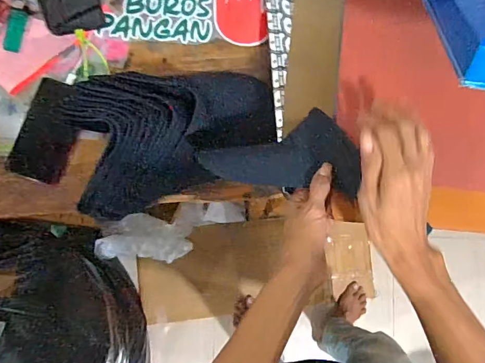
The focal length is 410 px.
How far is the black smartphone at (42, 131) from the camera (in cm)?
60.1
